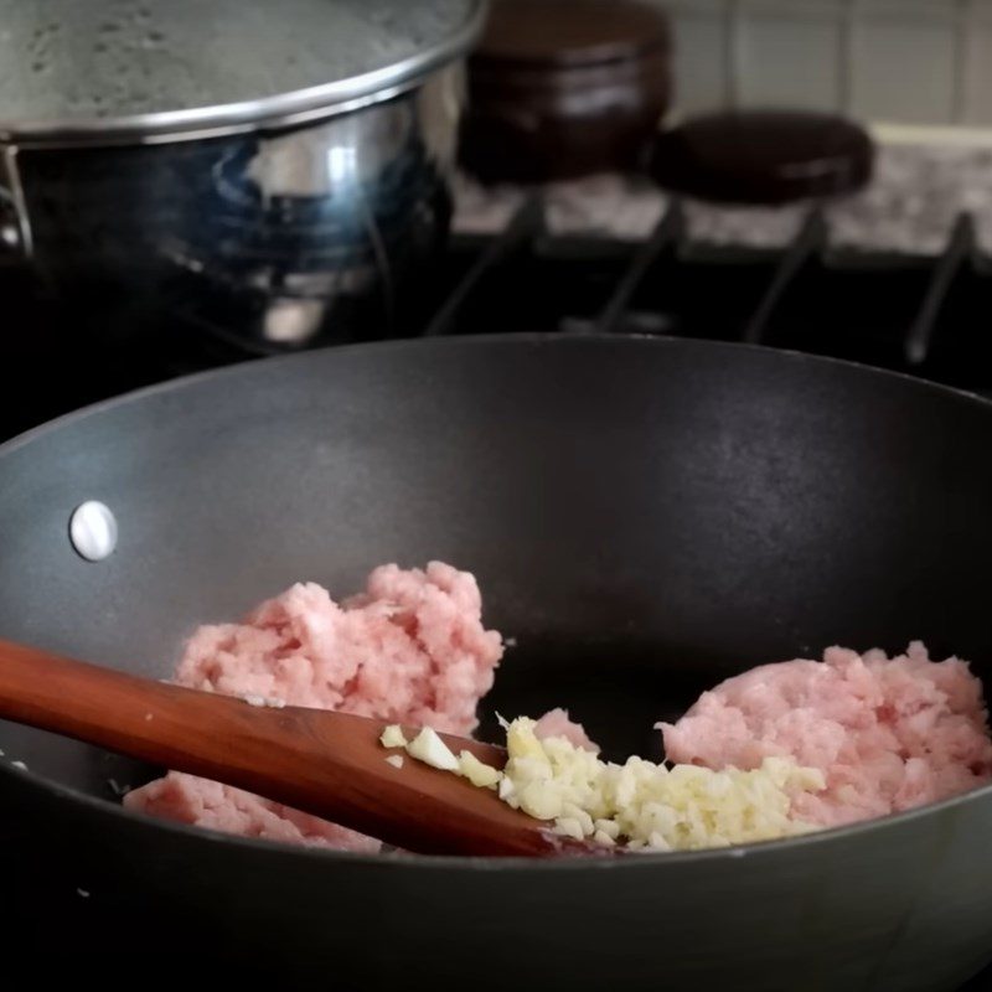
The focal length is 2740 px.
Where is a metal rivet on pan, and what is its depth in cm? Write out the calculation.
Pixel: (93, 531)
Opposite edges: (88, 501), (97, 561)
Size in the image = sqrt((97 - 88)^2 + (561 - 501)^2) = 61 px
True size: about 1.4 cm
Distance from the camera = focal length * true size / size in the image = 2740 * 1.4 / 61 = 62.9 cm
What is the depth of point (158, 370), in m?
0.687
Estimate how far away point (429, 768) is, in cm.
55.0
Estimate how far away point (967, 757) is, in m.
0.591
